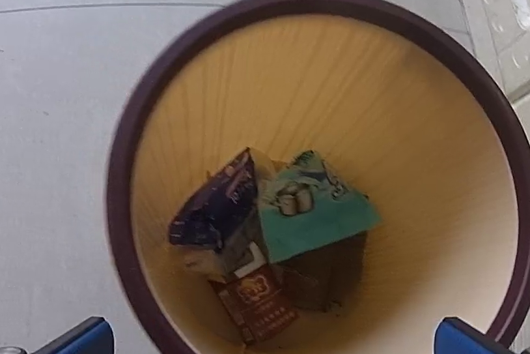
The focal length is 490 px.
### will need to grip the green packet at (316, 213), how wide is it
8.8 centimeters.

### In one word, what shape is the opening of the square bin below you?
Round

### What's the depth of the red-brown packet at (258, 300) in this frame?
47.1 centimeters.

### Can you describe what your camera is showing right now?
I'm looking down into a round bin that stands on a pale floor. A few discarded wrappers and packets lie at the bottom, and the tips of my gripper show at the lower corners of the view.

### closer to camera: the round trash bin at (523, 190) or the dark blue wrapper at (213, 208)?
The round trash bin.

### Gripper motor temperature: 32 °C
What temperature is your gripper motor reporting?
32 °C

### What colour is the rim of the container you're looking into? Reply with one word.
Maroon

